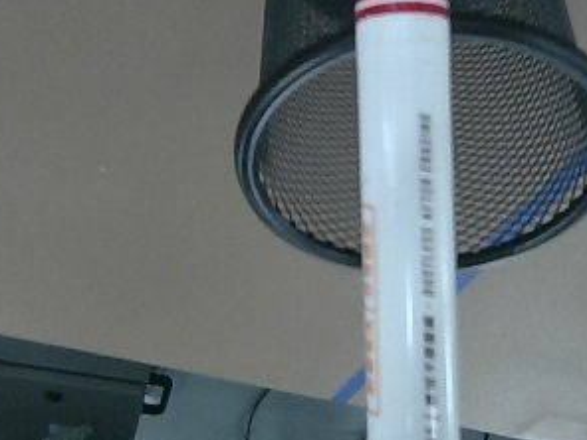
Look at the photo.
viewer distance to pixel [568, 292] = 0.468 metres
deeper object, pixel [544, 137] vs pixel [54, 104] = Pixel [54, 104]
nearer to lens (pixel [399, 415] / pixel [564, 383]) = Pixel [399, 415]
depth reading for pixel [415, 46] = 0.133 metres
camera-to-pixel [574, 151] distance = 0.218 metres
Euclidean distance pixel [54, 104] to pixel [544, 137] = 0.211 metres
